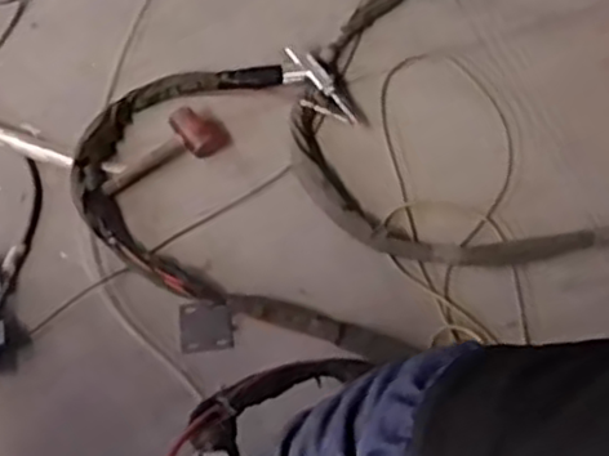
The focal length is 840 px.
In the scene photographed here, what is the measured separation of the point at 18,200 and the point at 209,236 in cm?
41.4

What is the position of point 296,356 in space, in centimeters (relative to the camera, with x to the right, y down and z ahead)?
(-1.6, 25.4, 166.8)

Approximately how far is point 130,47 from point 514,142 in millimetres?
935

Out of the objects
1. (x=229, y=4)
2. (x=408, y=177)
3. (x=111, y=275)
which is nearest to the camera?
(x=111, y=275)

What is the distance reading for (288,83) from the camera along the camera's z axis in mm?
1960

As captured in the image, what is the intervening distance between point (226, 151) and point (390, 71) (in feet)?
1.500

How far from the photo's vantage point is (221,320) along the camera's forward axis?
5.579 feet

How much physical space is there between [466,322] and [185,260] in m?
0.607

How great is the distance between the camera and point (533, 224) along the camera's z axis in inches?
74.76

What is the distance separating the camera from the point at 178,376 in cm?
164.7

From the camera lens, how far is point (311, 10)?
211.2cm

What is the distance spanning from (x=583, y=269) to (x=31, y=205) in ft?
3.973

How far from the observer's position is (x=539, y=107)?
6.811 feet

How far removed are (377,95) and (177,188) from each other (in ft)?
1.724

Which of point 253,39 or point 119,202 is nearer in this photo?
point 119,202

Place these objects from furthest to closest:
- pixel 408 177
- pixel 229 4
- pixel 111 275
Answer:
pixel 229 4, pixel 408 177, pixel 111 275

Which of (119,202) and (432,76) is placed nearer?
(119,202)

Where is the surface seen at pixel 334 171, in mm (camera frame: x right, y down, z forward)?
(69, -128, 1915)

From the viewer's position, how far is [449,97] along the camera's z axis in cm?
201.9

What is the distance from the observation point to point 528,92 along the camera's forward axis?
2097 mm

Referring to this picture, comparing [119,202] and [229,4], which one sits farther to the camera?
[229,4]

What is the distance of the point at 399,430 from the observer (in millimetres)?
427

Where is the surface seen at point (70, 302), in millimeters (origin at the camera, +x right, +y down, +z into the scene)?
(-468, 148, 1706)
